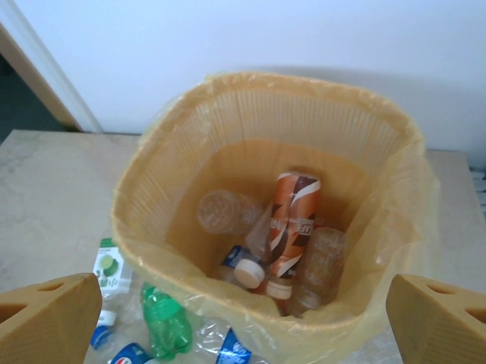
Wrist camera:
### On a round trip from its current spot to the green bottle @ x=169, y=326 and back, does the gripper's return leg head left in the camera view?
no

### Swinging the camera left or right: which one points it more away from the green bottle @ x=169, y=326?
right

